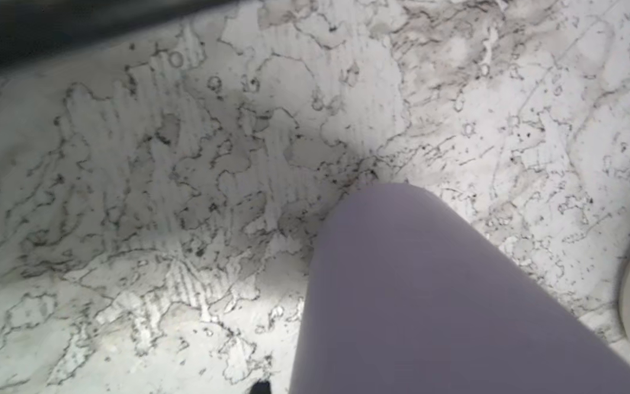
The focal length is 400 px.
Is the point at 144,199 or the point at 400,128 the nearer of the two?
the point at 144,199

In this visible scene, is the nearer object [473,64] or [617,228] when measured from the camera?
[473,64]

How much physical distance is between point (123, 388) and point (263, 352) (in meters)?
0.057

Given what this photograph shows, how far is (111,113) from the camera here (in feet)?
0.434

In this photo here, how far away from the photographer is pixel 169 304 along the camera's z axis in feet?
0.505

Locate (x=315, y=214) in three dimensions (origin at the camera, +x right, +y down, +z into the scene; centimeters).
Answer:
(-0.1, 0.7, 17.1)

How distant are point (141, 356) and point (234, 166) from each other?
0.259 feet

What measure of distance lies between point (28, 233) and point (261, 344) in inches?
3.93

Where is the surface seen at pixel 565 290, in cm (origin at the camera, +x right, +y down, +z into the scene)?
(14.0, 4.9, 24.2)

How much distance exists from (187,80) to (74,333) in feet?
0.319

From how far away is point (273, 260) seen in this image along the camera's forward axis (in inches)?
6.61

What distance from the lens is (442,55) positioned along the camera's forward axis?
180 millimetres

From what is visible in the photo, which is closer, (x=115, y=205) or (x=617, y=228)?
(x=115, y=205)

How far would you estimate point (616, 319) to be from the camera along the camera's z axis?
26.5 centimetres

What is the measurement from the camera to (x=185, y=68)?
5.47 inches

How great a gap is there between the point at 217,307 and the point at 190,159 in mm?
58

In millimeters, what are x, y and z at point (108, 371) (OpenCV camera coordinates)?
(-80, 63, 149)

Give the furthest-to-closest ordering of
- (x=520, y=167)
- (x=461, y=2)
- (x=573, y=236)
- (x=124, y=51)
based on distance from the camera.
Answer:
(x=573, y=236)
(x=520, y=167)
(x=461, y=2)
(x=124, y=51)

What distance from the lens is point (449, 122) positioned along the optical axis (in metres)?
0.189

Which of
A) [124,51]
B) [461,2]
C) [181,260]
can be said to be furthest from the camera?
[461,2]

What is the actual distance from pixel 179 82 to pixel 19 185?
0.208 feet

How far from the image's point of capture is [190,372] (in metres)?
0.163

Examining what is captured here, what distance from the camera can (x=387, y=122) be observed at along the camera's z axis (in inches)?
6.94
